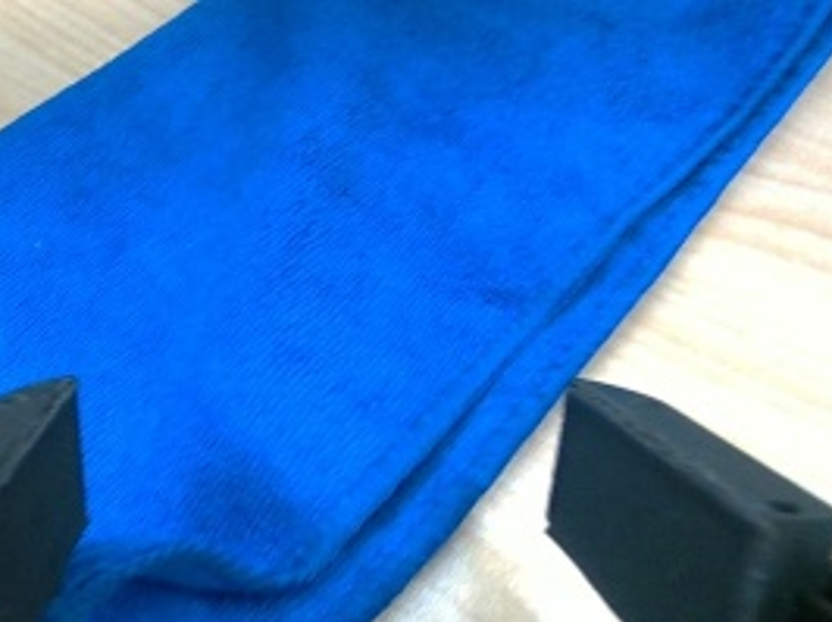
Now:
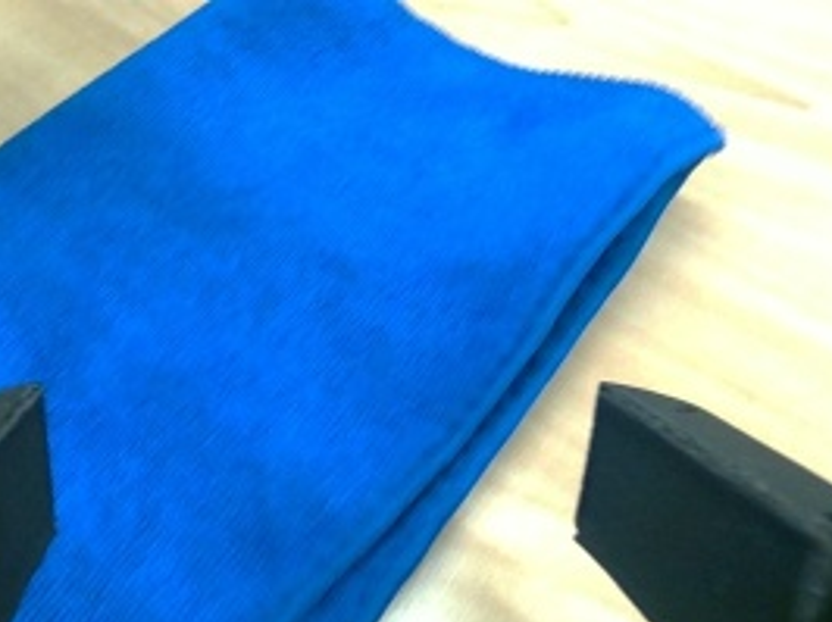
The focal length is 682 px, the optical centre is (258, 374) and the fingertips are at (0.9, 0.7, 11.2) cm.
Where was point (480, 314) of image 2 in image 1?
[706, 72]
